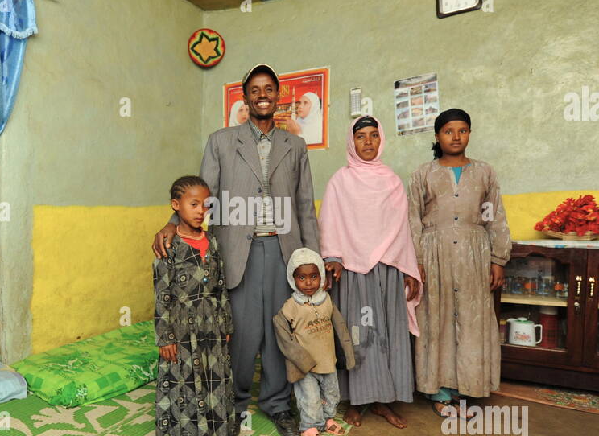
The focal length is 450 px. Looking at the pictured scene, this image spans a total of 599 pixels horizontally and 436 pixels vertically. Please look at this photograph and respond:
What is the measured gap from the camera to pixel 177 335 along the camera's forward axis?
203 centimetres

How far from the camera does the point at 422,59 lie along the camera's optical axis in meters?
4.22

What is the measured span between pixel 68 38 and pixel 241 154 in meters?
2.20

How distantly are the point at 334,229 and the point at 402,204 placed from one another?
0.43 meters

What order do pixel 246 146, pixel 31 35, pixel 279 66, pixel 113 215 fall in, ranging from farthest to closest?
pixel 279 66 > pixel 113 215 > pixel 31 35 > pixel 246 146

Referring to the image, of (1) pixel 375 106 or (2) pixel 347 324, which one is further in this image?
(1) pixel 375 106

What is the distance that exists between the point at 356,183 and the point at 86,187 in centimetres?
237

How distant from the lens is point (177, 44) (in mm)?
4761

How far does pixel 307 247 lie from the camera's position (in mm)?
2615

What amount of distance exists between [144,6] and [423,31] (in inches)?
103

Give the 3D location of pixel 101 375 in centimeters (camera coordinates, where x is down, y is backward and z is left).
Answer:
(109, -288, 137)

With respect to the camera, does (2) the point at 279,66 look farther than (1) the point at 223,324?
Yes

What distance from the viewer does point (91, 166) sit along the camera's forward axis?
3.74 m

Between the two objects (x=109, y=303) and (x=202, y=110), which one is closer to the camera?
(x=109, y=303)

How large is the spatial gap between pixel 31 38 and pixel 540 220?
4.20 metres

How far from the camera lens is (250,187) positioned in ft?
8.17

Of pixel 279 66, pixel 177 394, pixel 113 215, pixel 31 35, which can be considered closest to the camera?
pixel 177 394

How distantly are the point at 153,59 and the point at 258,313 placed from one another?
3145 millimetres

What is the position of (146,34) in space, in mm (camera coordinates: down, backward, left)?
(-1781, -4359, 1515)

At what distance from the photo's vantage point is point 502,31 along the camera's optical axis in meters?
3.99

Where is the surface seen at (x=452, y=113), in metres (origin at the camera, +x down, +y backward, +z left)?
(-0.63, -2.92, -0.91)

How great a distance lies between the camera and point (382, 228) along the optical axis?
8.98ft

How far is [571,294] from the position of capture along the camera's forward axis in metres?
3.30
